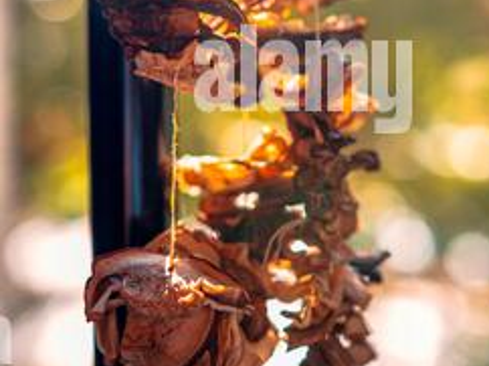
Based on this photo, what's the distance between the thin hanging thread near (174, 174) and the black metal pole near (128, 225)?
Roughly 1.7in.
i need the depth for the thin hanging thread near (174, 174)
Roughly 21.0in.
